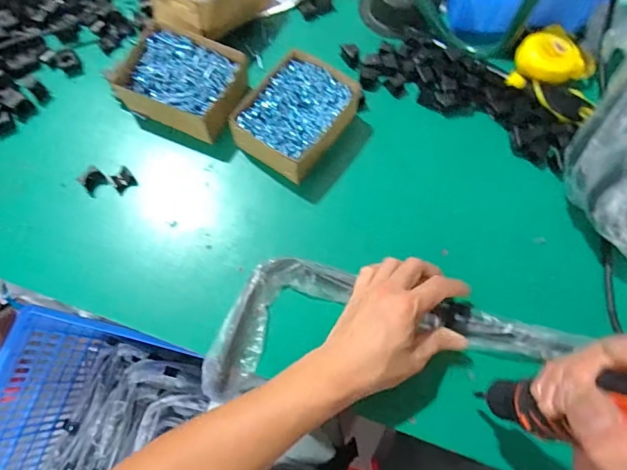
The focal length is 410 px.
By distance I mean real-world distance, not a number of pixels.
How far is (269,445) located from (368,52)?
46.5 cm

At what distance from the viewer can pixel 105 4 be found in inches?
21.75

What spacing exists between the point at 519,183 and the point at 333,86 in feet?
0.802

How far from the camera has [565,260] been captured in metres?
0.460

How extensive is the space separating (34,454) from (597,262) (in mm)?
1167

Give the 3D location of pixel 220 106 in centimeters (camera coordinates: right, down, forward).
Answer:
(-11.0, -14.9, 47.1)

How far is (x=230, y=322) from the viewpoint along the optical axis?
1.333 ft

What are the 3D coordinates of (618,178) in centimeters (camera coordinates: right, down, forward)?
(28.6, -5.3, 40.3)

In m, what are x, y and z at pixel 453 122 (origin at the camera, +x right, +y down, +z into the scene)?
(0.172, -0.140, 0.517)

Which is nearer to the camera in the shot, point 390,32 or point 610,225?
point 610,225

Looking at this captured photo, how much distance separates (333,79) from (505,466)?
0.437m

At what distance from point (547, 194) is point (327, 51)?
319 millimetres

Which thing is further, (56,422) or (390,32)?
(56,422)

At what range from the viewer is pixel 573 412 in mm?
208

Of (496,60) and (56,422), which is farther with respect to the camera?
(56,422)

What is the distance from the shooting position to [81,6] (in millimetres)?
548

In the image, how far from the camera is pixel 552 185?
0.486m

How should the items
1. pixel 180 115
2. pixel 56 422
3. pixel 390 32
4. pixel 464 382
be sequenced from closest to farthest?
pixel 464 382 < pixel 180 115 < pixel 390 32 < pixel 56 422

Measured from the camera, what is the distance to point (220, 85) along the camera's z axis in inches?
18.90

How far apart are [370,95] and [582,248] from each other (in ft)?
0.973

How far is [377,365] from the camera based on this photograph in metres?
0.352

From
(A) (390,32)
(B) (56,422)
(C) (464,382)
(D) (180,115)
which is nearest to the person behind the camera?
(C) (464,382)

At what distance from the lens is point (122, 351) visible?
94.3 centimetres
